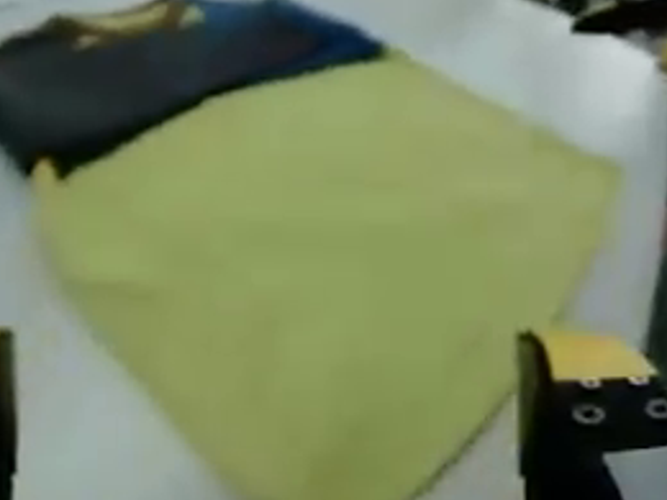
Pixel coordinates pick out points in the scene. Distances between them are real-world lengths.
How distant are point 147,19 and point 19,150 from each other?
228mm

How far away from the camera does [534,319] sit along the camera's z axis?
0.904 feet

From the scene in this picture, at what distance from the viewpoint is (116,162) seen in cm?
29.1

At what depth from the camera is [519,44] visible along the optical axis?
0.579 meters

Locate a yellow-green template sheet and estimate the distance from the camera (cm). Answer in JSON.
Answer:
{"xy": [334, 224], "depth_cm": 29.6}

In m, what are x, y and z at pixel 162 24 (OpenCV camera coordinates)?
(-0.148, -0.194, 0.428)

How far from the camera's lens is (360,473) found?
200mm

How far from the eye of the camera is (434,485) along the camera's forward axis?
0.659 feet

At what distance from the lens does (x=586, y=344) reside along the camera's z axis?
107 millimetres

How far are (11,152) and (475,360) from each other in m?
0.272

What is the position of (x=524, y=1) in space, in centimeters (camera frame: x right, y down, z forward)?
(30.2, -35.7, 73.0)

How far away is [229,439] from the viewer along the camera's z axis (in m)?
0.198

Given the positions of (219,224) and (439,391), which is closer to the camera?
(439,391)

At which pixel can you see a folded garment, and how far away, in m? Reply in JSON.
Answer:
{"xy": [147, 60], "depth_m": 0.373}

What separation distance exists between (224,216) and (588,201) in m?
0.257

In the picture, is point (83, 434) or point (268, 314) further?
point (268, 314)

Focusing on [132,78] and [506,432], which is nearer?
[506,432]

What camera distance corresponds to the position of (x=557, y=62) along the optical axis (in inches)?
22.19

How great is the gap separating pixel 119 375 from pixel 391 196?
0.189m
